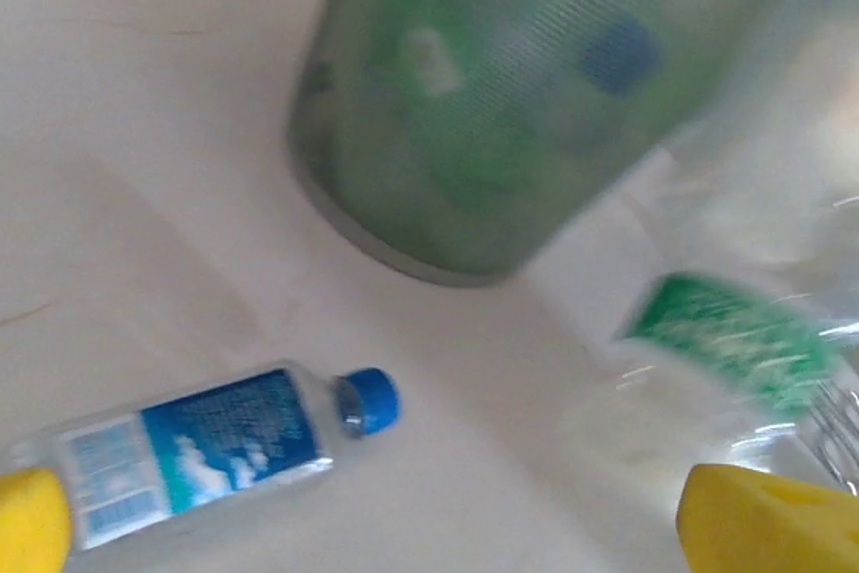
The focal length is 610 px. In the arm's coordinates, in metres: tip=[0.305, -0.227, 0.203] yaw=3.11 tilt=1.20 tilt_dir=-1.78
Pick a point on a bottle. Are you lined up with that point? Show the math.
Bottle: pixel (137, 466)
Spot straight below the gripper: below the image
Gap right in the image: about -0.028 m
Gap up in the image: about 0.053 m
Image right, in the arm's axes = (cos(yaw), sin(yaw)) = (cos(3.11), sin(3.11)) = (-1.000, 0.032)
Image up, in the arm's axes = (-sin(yaw), cos(yaw)) = (-0.032, -1.000)
Move = gap right * image right + gap up * image up = -0.028 * (-1.000, 0.032) + 0.053 * (-0.032, -1.000) = (0.026, -0.054) m
Target = tip + move = (0.305, -0.227) + (0.026, -0.054) = (0.331, -0.281) m
Distance to move = sqrt(0.026^2 + (-0.054)^2) = 0.060 m
Lined up (within 0.02 m)? 0.060 >= 0.02, so no
